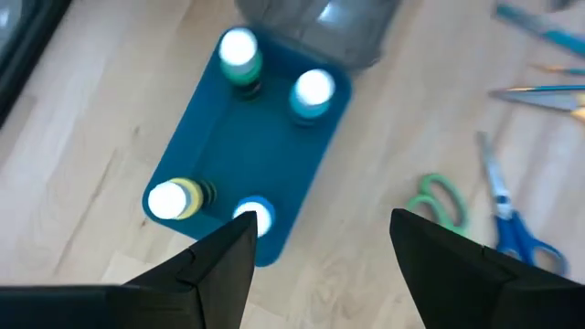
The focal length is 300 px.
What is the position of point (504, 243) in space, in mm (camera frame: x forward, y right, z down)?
(321, 229, 83)

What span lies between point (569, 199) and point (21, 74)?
0.615m

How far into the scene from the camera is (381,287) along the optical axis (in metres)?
0.318

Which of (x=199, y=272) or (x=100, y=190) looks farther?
(x=100, y=190)

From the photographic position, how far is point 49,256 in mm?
298

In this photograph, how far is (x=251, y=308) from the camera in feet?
1.009

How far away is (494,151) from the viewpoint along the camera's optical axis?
0.337 m

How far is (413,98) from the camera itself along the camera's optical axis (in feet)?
1.099

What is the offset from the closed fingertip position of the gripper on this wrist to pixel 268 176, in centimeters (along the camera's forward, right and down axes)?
(20.8, -3.9, -0.9)

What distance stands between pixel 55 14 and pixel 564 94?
574 millimetres

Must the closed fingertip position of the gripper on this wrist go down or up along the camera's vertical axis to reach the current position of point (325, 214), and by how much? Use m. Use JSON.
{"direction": "down", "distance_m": 0.031}

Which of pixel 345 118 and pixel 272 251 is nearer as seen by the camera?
pixel 272 251

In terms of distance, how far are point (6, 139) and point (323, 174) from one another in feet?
1.086

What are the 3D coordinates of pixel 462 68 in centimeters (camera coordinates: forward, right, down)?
(34.1, 19.4, -11.6)

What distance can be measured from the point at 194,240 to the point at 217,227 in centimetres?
4.3

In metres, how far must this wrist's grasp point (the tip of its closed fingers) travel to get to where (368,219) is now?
0.227

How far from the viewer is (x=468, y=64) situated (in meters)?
0.342

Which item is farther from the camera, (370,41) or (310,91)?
(370,41)

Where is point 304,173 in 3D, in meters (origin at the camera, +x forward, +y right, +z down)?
(0.320, 0.011, 0.006)

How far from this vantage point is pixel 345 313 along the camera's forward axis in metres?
0.314

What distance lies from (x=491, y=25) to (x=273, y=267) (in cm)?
37.6

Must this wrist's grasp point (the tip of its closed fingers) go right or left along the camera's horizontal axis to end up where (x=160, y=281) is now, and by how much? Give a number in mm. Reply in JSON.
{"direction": "left", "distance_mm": 37}

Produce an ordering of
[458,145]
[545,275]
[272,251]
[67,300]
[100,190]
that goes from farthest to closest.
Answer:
[458,145]
[100,190]
[272,251]
[545,275]
[67,300]

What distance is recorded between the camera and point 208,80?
0.265m

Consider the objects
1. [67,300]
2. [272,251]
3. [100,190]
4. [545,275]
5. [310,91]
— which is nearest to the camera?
[67,300]

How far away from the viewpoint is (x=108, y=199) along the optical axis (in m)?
0.306

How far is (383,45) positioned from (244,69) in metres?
0.185
